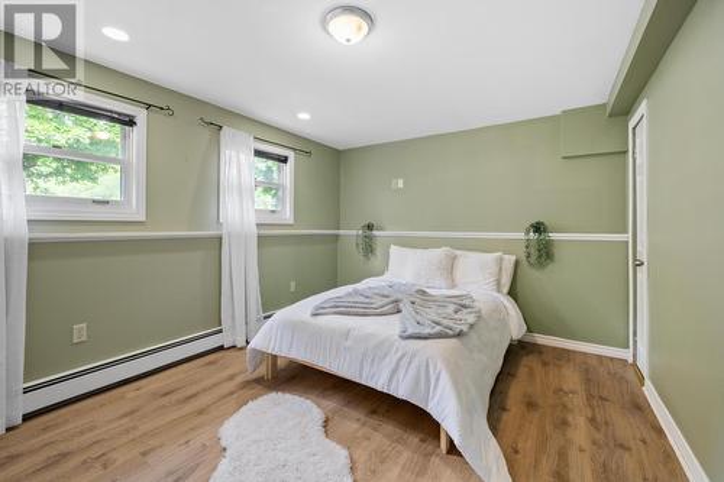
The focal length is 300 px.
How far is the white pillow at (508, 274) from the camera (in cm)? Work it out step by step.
Edges: (509, 254), (505, 294)
Actual span ≈ 39.8 cm
Span in pixels = √((509 − 505)² + (294 − 254)²) = 40 px
Distance = focal length × actual span ÷ span in pixels = 300 × 39.8 ÷ 40 = 298.5 cm
